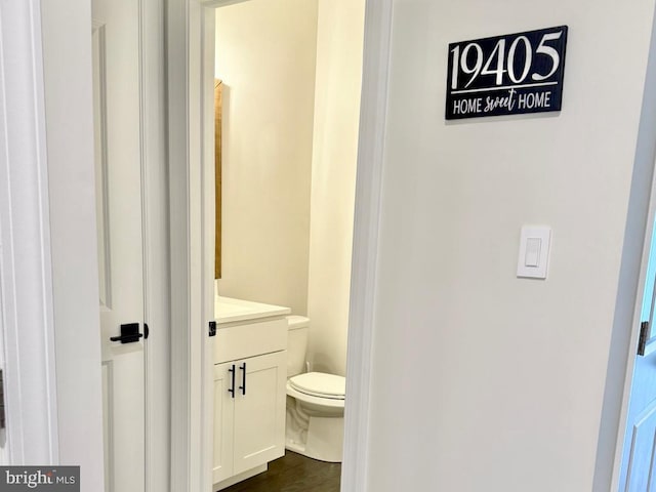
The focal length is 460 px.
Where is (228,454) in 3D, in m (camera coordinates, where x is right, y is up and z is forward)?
(-0.46, -0.96, 2.10)

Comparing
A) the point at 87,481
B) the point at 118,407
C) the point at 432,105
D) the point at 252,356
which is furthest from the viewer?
the point at 252,356

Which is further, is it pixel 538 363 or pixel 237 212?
pixel 237 212

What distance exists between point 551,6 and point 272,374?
188cm

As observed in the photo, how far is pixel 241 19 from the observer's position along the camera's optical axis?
244 centimetres

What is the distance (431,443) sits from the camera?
4.09ft

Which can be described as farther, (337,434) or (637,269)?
(337,434)

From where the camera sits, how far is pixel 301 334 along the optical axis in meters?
2.71

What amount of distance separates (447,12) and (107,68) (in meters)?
1.06

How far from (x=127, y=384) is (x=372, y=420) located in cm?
88

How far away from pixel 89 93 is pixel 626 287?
3.74ft

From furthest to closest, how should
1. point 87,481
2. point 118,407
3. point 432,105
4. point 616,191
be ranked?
1. point 118,407
2. point 432,105
3. point 616,191
4. point 87,481

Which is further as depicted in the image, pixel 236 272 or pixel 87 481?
pixel 236 272

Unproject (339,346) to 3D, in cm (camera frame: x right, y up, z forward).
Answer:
(8, -64, 290)

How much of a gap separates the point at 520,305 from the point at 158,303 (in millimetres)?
1251

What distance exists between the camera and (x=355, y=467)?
1.35m

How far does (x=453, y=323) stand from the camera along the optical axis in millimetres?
1198

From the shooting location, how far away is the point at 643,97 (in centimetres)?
95

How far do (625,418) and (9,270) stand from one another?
1248 millimetres

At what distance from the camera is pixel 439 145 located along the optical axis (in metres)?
1.19

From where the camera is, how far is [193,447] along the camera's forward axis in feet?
5.71

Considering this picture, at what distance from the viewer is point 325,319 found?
2965 mm

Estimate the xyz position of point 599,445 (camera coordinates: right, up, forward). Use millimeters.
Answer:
(622, -457, 1044)
